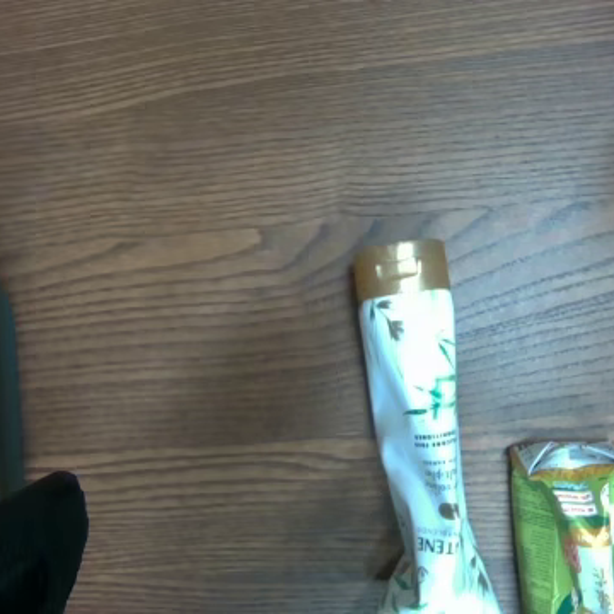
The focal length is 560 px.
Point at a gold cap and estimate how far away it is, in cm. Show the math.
Location: (403, 266)
Opposite edges: (356, 275), (445, 261)
Span in the image = √((445 - 356)² + (275 - 261)²) = 90 px
Physical span ≈ 4.5 cm
Depth = focal length · physical span / span in the image = 560 · 4.5 / 90 = 28.0 cm
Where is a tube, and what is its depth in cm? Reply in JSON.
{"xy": [440, 582], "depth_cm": 24.8}
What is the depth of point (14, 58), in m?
0.340
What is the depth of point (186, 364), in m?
0.319
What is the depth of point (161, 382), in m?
0.320
